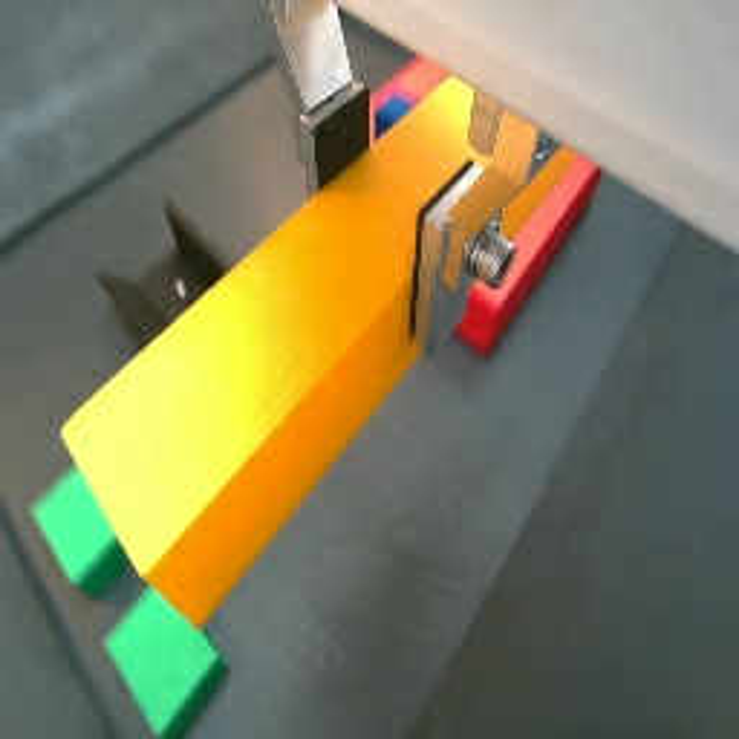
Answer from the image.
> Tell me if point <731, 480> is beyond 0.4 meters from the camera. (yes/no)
no
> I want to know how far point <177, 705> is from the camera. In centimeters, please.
26.9
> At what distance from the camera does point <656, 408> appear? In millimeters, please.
329
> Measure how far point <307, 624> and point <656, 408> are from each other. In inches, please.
11.0
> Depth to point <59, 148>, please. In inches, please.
20.1
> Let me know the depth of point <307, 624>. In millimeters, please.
317
